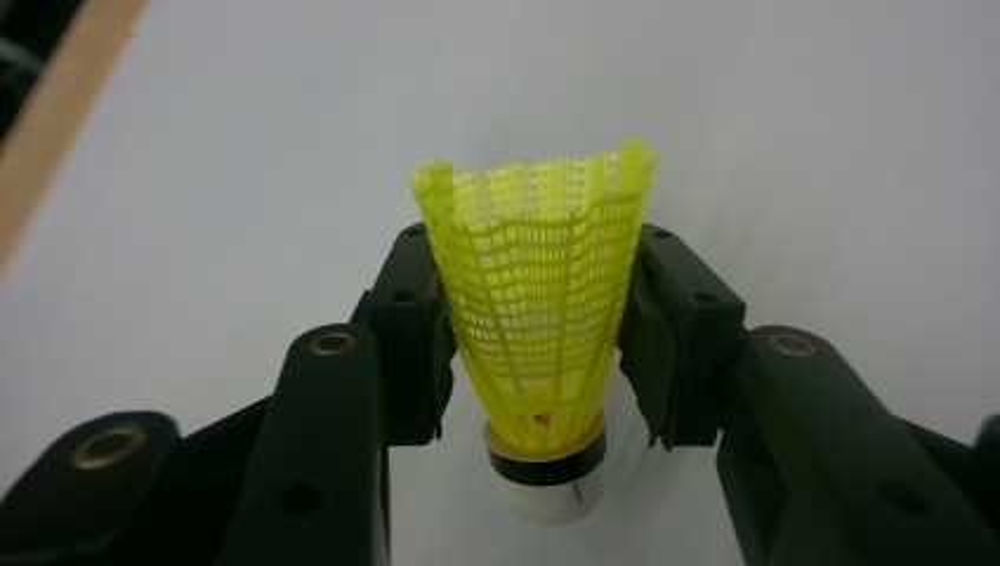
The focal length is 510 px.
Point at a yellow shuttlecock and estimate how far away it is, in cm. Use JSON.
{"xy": [550, 312], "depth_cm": 8.8}
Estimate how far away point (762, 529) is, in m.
0.070
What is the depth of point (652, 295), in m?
0.093
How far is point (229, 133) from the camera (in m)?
0.223
